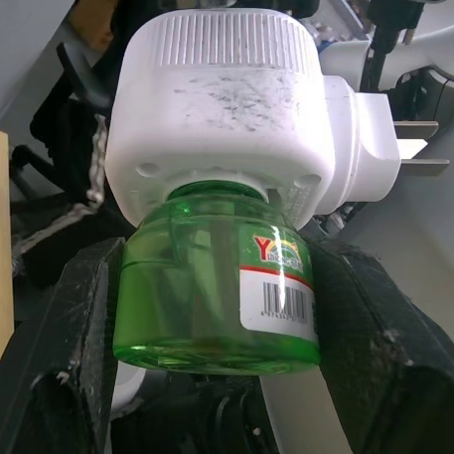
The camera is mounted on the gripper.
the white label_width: 1 centimetre.
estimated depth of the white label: 7 centimetres.
